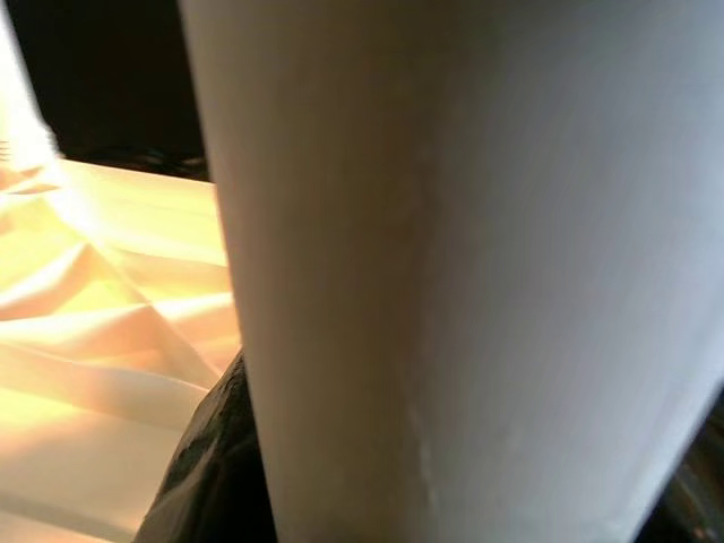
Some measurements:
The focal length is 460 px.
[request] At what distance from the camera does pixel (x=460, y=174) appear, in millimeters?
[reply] Roughly 42 millimeters.
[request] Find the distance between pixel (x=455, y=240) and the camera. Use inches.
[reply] Roughly 1.8 inches.
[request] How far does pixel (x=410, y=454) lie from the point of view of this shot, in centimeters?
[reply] Roughly 5.5 centimeters.
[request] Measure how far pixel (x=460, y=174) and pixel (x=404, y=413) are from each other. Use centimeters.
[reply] Roughly 2.7 centimeters.
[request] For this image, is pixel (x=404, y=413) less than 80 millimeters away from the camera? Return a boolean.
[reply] True
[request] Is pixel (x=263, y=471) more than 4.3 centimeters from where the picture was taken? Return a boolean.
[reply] True
